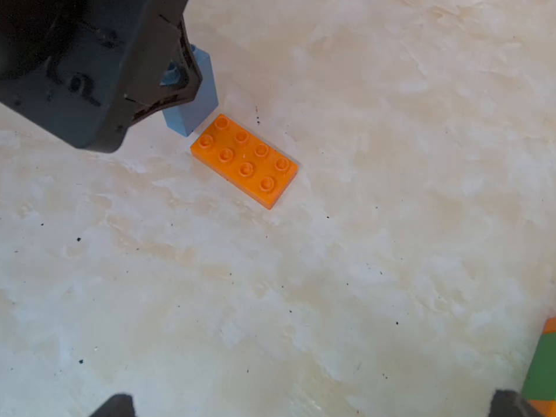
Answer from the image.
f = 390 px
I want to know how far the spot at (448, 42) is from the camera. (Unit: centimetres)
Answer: Estimated at 31cm.
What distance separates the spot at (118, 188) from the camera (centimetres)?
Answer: Its depth is about 26cm.
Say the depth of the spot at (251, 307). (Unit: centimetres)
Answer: About 23cm.
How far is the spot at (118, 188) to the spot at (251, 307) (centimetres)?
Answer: 11cm or so.
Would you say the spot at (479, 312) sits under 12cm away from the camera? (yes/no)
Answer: no
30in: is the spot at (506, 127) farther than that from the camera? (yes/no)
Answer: no
